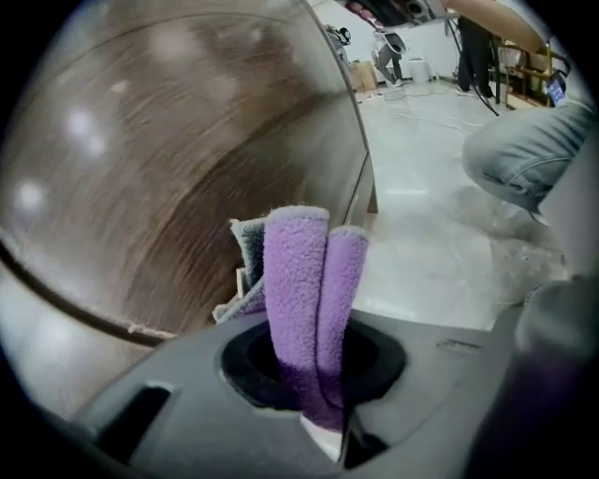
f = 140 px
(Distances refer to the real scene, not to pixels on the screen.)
Operator: Tell me how far it is between the point at (x=378, y=146) and the point at (x=375, y=216). Round it. Don't use digits.
Robot: Sixty-two centimetres
Operator: Please compare the point at (x=378, y=146) and the point at (x=375, y=216) and say which is nearer to the camera.
Robot: The point at (x=375, y=216)
Operator: Checking: how far is the point at (x=390, y=151) from my camera right now? Round it. Don't use digits.
Robot: Sixty-nine centimetres
